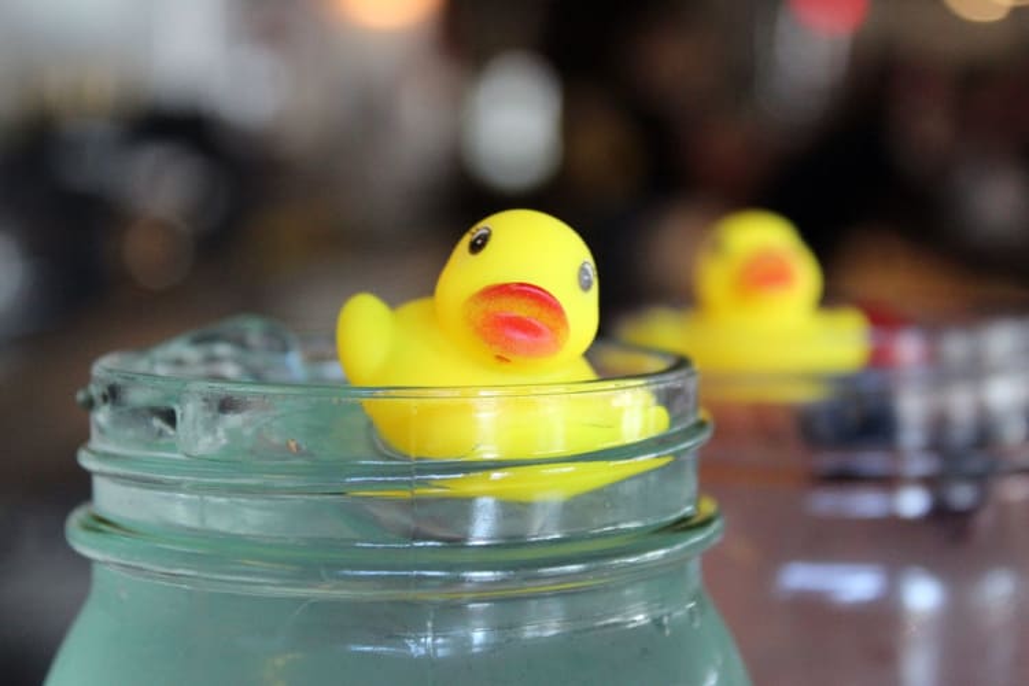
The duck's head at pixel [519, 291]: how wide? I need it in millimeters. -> ~19 mm
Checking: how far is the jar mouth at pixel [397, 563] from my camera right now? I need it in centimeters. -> ~23 cm
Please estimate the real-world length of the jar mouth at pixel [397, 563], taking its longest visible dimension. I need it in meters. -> ~0.07 m
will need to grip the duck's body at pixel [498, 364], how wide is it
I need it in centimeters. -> ~4 cm
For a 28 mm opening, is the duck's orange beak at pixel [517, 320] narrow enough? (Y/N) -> Y
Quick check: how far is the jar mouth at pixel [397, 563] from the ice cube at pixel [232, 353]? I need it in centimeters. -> ~6 cm
